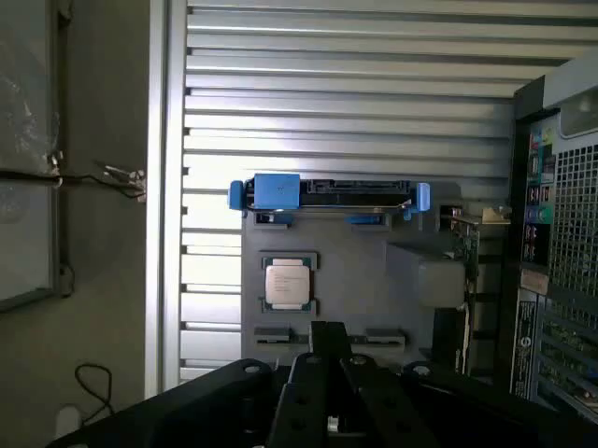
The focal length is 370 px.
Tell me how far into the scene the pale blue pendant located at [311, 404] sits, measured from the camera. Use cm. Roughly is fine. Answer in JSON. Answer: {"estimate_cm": null}
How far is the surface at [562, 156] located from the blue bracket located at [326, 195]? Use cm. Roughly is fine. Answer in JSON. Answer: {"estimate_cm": 22}
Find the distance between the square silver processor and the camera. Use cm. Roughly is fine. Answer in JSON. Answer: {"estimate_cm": 35}
